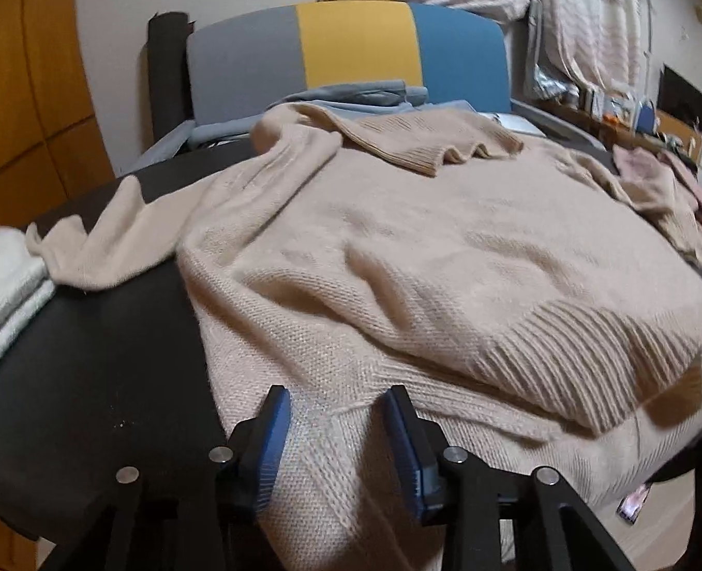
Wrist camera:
Measured from the camera, the farther of the spot at pixel column 184, row 124 and the spot at pixel column 170, row 453 is the spot at pixel column 184, row 124.
The range from the camera to the spot at pixel column 506, row 468 is 9.3 centimeters.
As the crow flies, the spot at pixel column 326, row 389 to the spot at pixel column 394, row 111 is 90.6 centimeters.
